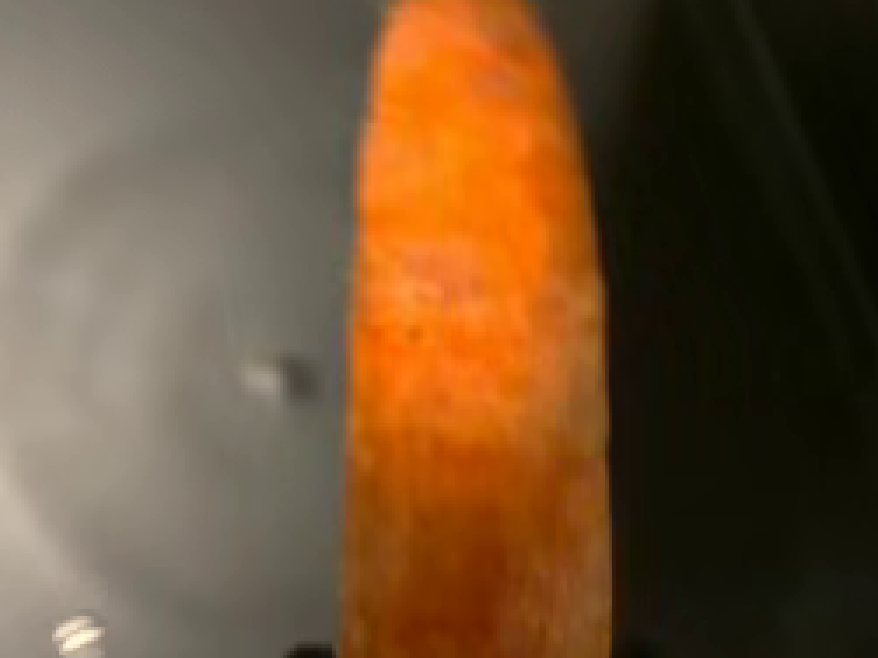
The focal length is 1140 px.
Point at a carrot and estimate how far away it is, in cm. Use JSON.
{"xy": [480, 603], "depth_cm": 7.8}
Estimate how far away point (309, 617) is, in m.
0.171
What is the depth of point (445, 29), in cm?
9.0
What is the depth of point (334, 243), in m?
0.161
